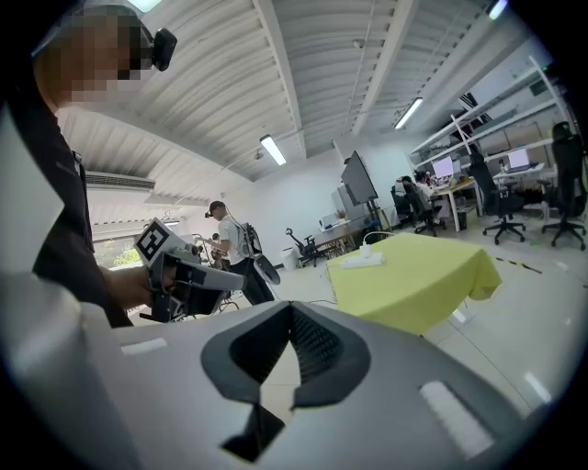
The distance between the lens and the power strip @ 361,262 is 0.6 m.
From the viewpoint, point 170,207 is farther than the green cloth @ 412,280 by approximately 2.8 m.
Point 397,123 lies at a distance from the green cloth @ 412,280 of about 3.9 m.
